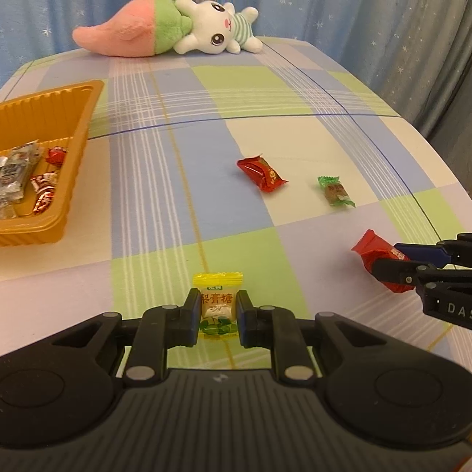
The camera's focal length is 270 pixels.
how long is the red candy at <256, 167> 4.4 cm
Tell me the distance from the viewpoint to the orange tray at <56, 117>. 27.4 cm
